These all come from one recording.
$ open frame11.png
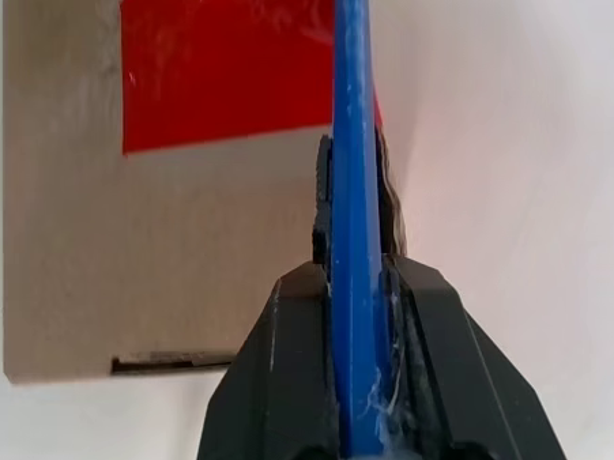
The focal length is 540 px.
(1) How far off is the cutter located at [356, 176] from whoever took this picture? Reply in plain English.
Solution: Roughly 7.8 cm from the viewpoint.
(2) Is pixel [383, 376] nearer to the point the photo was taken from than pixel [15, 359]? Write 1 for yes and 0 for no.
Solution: 1
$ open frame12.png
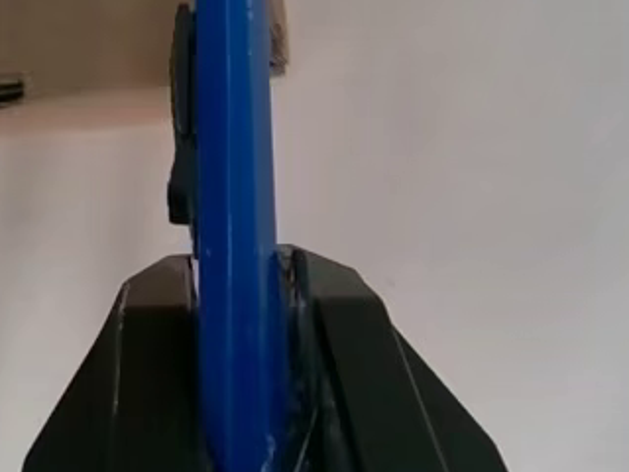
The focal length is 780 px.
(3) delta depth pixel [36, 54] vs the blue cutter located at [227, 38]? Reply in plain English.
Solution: Close to 3.0 cm.
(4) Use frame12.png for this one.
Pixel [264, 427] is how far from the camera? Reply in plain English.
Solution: Roughly 6.6 cm.
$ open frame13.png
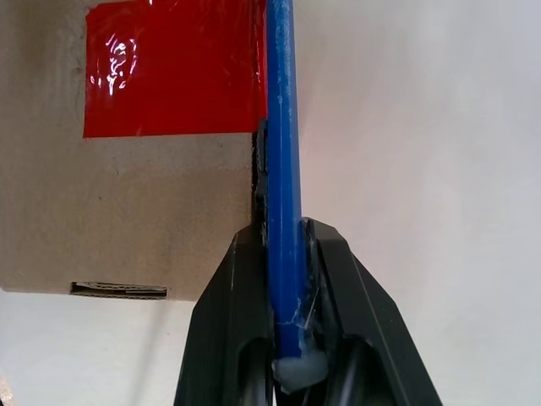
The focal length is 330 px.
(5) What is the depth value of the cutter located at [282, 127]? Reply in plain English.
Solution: That's 7.7 cm.
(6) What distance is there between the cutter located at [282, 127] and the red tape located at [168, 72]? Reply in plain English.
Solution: approx 5.4 cm
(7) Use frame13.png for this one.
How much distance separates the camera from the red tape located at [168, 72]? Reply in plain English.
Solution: Depth: 10.9 cm.
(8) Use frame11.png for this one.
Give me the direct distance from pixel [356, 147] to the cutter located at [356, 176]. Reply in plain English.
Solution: approx 0.6 cm
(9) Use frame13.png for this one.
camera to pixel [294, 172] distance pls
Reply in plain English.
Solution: About 7.5 cm.
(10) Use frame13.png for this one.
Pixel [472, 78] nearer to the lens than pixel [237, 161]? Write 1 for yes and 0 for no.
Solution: 0
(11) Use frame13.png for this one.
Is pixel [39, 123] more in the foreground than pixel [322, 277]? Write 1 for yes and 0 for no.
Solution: 0
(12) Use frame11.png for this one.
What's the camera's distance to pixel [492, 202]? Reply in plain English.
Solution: Depth: 18.0 cm.
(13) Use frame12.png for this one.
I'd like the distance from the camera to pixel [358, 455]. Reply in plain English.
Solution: I'd estimate 6.4 cm.
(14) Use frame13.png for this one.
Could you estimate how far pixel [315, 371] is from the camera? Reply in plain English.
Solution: Estimated at 6.2 cm.
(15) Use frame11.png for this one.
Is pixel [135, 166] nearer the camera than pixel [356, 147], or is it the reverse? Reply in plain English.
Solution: Looks like pixel [356, 147].
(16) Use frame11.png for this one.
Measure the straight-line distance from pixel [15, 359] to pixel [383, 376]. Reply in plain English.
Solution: ~10.0 cm
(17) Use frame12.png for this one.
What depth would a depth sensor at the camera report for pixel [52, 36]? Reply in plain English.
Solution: About 10.3 cm.
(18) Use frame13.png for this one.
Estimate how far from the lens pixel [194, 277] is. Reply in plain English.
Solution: Roughly 10.4 cm.
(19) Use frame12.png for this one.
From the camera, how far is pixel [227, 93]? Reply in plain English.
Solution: I'd estimate 7.2 cm.
